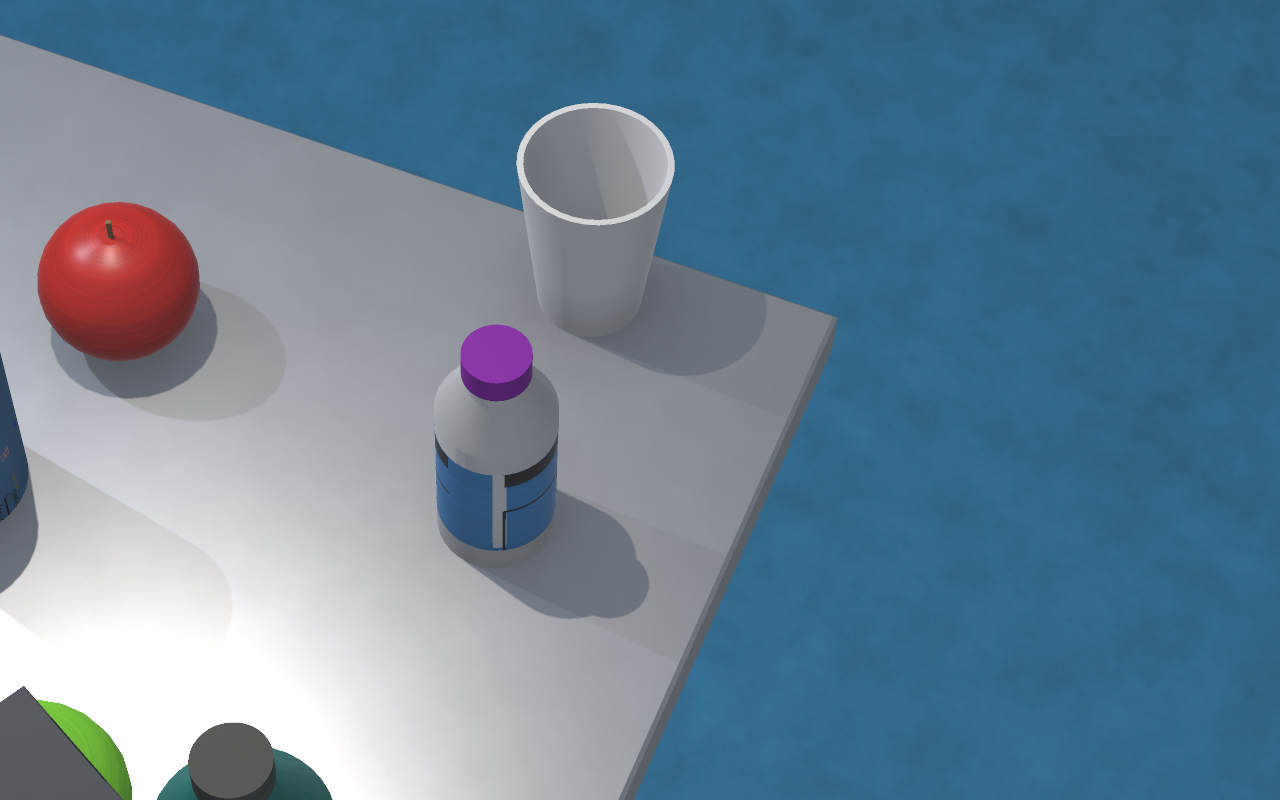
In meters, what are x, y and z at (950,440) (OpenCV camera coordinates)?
(0.263, 0.034, 2.352)

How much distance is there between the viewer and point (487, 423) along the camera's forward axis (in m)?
1.157

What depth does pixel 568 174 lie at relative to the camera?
4.237 feet

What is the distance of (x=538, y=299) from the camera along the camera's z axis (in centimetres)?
131.7

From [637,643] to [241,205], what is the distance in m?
0.307

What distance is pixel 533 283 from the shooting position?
1328 millimetres

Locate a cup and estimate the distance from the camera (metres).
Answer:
(593,184), 1.300 metres

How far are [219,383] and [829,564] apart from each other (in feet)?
3.474

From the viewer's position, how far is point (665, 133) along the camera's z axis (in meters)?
2.532

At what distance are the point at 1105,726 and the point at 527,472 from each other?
1.127 metres

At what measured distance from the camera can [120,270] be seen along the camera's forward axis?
124.2 centimetres

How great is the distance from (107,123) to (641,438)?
1.051 feet

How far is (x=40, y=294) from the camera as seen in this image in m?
1.262

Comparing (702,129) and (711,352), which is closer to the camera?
(711,352)

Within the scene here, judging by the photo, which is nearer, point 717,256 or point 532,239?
point 532,239

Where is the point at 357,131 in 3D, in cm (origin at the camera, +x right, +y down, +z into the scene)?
(-25.6, -24.4, 251.8)

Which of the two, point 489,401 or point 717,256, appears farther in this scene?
point 717,256

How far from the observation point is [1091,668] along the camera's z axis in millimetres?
2231
